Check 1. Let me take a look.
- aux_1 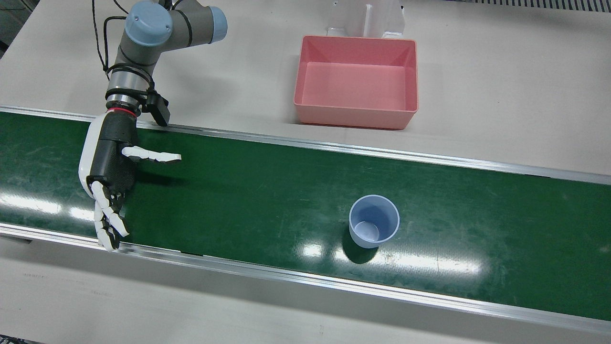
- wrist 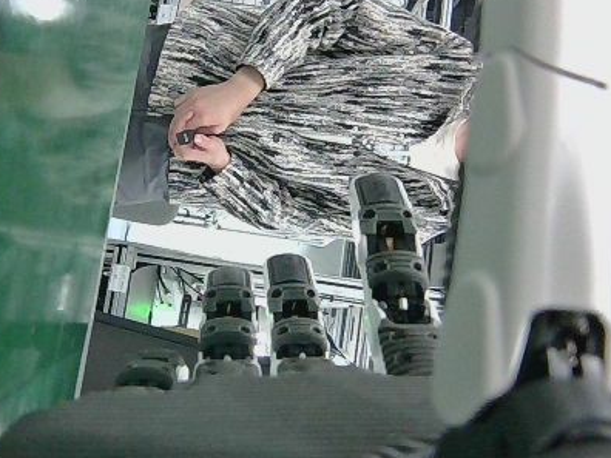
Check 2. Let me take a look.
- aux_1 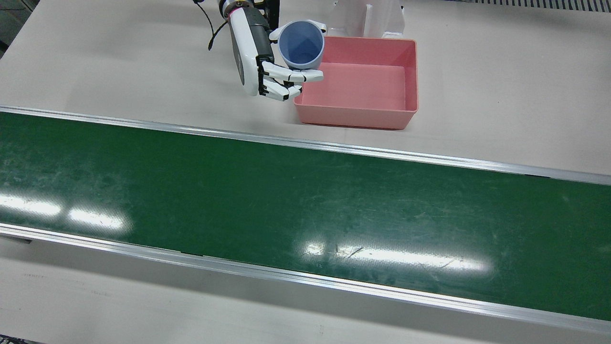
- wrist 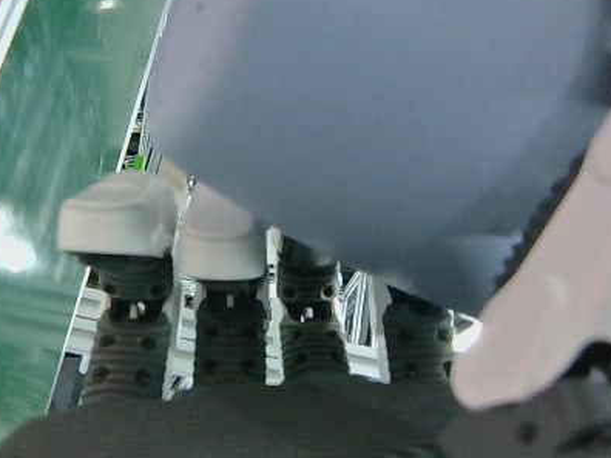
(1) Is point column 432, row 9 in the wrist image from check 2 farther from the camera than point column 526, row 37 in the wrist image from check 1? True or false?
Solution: false
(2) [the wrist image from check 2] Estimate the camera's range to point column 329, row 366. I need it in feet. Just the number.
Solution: 0.7
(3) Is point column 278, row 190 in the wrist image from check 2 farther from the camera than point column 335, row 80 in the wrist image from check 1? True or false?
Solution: false
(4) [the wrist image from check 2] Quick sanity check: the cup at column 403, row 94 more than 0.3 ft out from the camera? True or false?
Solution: true
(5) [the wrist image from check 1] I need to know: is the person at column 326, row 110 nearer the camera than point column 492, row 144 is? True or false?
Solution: false
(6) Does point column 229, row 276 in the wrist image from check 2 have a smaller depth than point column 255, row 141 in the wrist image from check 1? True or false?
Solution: true
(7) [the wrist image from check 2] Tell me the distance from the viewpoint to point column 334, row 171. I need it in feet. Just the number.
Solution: 0.4
